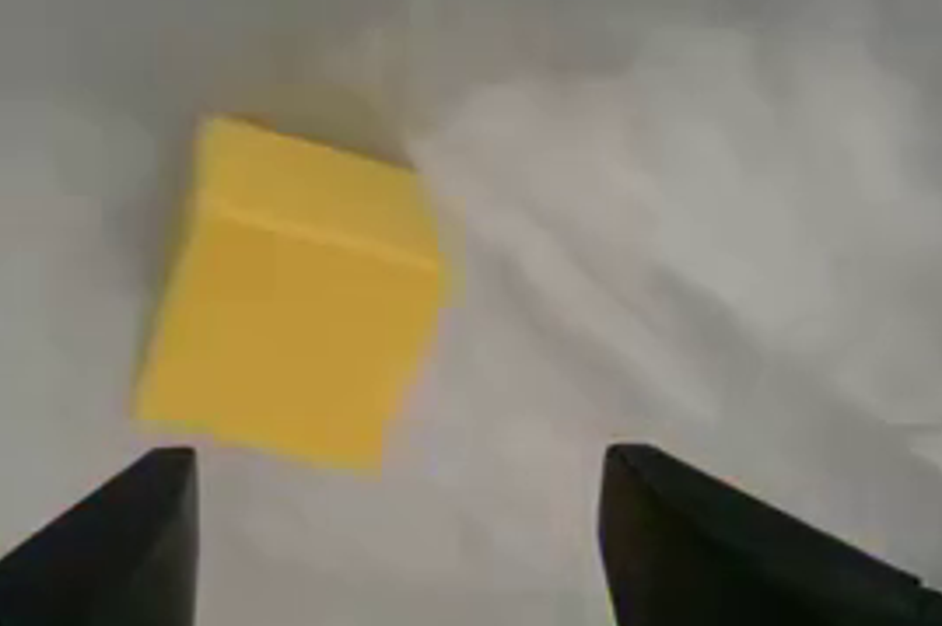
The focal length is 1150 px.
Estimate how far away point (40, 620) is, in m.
0.07
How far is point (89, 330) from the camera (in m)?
0.15
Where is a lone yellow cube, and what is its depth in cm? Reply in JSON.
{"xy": [295, 292], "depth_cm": 11.9}
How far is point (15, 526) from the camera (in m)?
0.16
